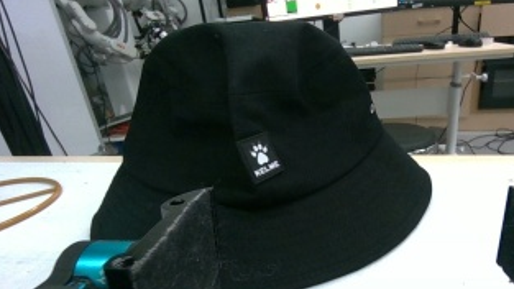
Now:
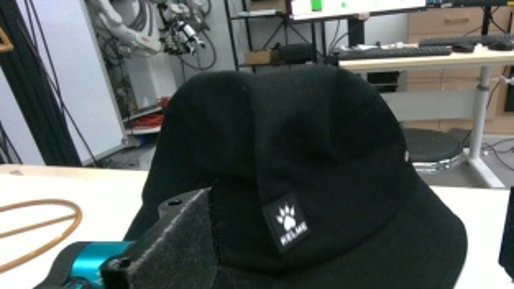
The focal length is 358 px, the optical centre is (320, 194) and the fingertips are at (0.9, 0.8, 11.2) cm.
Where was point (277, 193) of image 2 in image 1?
[251, 131]
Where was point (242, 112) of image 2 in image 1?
[215, 58]
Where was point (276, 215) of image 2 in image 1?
[250, 151]
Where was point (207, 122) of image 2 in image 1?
[183, 74]
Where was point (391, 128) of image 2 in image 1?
[356, 81]
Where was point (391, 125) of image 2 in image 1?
[356, 78]
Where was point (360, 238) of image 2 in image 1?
[330, 179]
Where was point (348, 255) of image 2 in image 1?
[320, 193]
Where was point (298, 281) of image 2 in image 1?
[272, 215]
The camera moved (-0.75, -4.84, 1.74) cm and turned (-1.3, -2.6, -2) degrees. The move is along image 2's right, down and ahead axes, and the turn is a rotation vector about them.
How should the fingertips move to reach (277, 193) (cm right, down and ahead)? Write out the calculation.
Match in image 1: (251, 131)
Lens distortion: small
Without the rotation = (251, 131) rotated by (1.3, 2.6, 2) degrees = (270, 121)
Parallax in y = 121 − 193 = -72 px
Pixels from centre = 121 − 194 = -73 px
Depth = (focal length × move down − pixels from centre × move ahead) / parallax = (358 × (-4.84) − (-73) × 1.74) / (-72) = (-1732.72 − (-127.02)) / (-72) = -1605.7 / (-72) = 22.3 cm
Right of the camera = (x − centre x) × depth / focal length = (277 − 320) × 22.3 / 358 = -2.7 cm
Down from the camera = (y − centre y) × depth / focal length = (193 − 194) × 22.3 / 358 = -0.1 cm
Offset = (right, down, depth) − fingertips = (-2.7, -0.1, 22.3) − (0.9, 0.8, 11.2) = (-3.6, -0.9, 11.1) cm
Between the fingers? no
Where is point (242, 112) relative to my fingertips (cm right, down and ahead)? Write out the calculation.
Match in image 1: (215, 58)
Lens distortion: small
Without the rotation = (215, 58) rotated by (1.3, 2.6, 2) degrees = (236, 47)
Parallax in y = 47 − 112 = -65 px
Pixels from centre = 47 − 194 = -147 px
Depth = (focal length × move down − pixels from centre × move ahead) / parallax = (358 × (-4.84) − (-147) × 1.74) / (-65) = (-1732.72 − (-255.78)) / (-65) = -1476.94 / (-65) = 22.7 cm
Right of the camera = (x − centre x) × depth / focal length = (242 − 320) × 22.7 / 358 = -4.9 cm
Down from the camera = (y − centre y) × depth / focal length = (112 − 194) × 22.7 / 358 = -5.2 cm
Offset = (right, down, depth) − fingertips = (-4.9, -5.2, 22.7) − (0.9, 0.8, 11.2) = (-5.8, -6.0, 11.5) cm
Between the fingers? no
